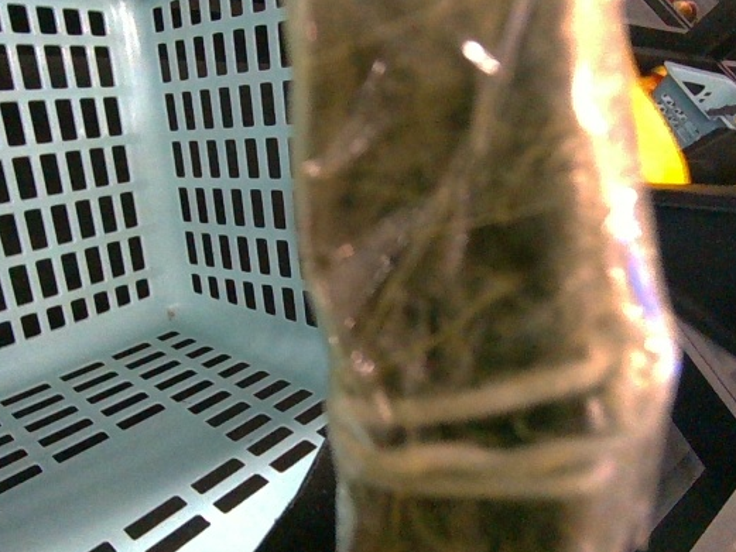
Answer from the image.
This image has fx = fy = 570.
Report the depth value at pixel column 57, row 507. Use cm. 22.0 cm
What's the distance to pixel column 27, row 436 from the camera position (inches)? 10.2 in
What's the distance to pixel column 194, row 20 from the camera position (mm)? 311 mm
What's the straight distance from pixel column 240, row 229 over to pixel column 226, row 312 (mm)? 57 mm
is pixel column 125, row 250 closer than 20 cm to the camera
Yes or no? no
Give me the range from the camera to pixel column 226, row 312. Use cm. 34.3 cm
